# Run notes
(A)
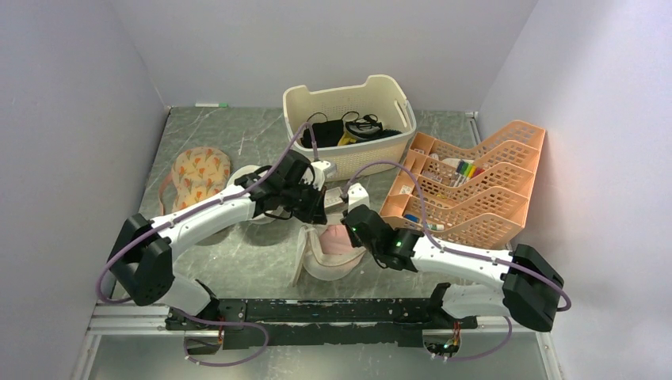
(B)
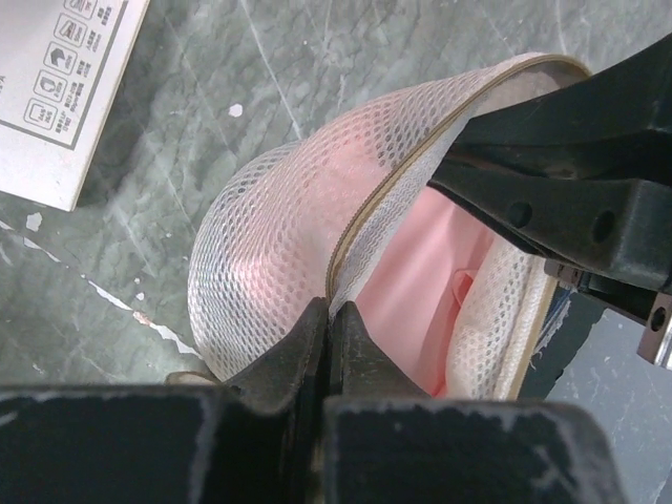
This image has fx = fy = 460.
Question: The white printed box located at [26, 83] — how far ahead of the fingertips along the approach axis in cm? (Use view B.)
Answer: 8.1

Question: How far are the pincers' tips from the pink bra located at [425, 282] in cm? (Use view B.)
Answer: 9.6

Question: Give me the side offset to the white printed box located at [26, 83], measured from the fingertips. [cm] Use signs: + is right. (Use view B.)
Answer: -12.3

